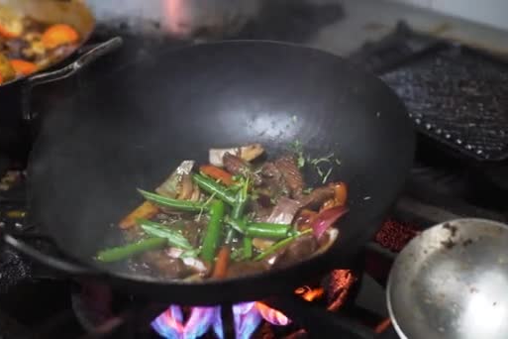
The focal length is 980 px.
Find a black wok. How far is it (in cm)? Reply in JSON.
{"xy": [205, 119], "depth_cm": 96.6}
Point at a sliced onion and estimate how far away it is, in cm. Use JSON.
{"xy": [187, 260], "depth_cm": 81.0}
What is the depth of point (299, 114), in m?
0.94
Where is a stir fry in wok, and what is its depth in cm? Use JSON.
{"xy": [230, 219], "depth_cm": 84.3}
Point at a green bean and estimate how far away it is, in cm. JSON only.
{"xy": [131, 250], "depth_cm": 82.3}
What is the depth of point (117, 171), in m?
0.91
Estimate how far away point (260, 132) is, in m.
0.96
